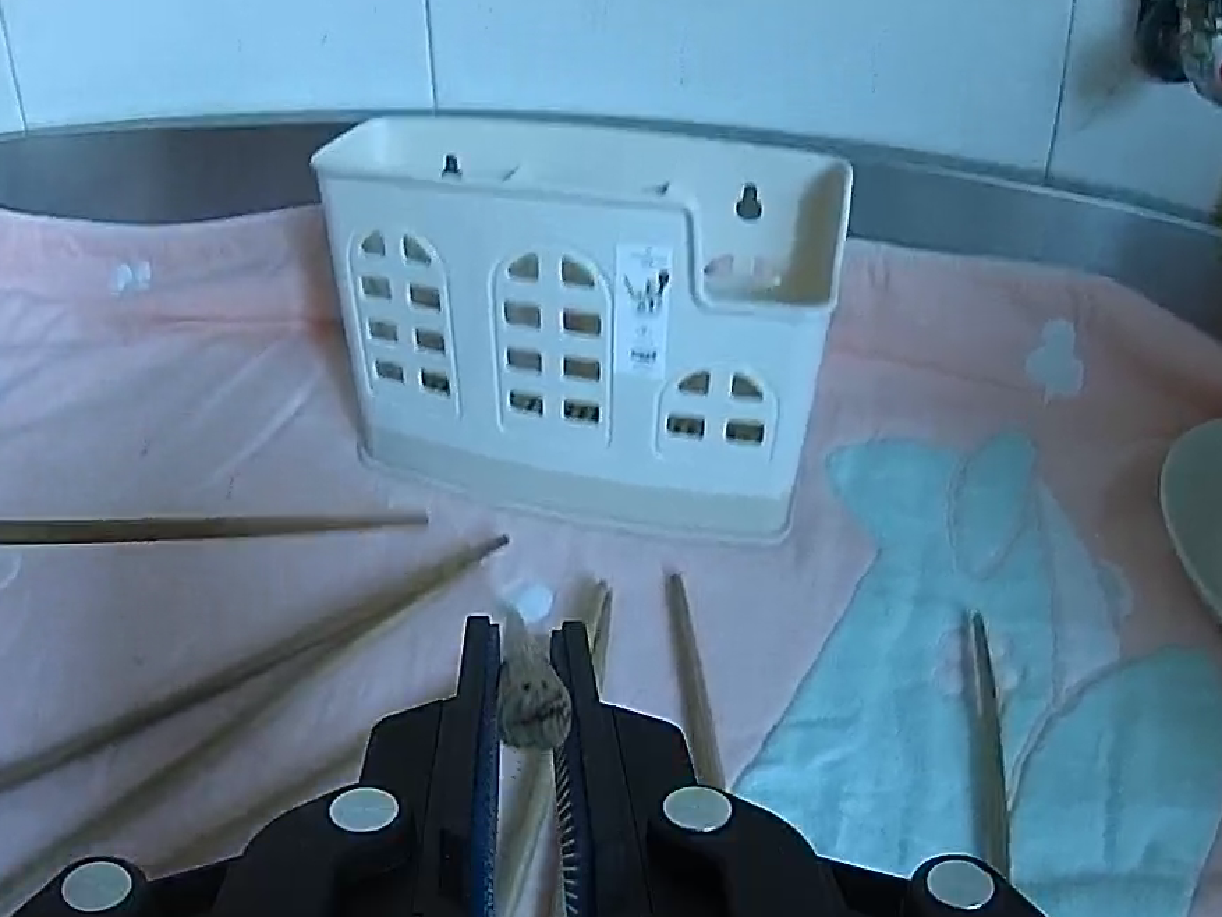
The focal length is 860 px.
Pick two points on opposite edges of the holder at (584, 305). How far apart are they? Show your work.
Physical size ≈ 15.8 cm
Edges: (543, 511), (589, 123)
Size in the image = sqrt((589 - 543)^2 + (511 - 123)^2) = 391 px
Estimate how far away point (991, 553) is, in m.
0.320
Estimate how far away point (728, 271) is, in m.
0.330
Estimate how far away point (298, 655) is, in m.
0.299
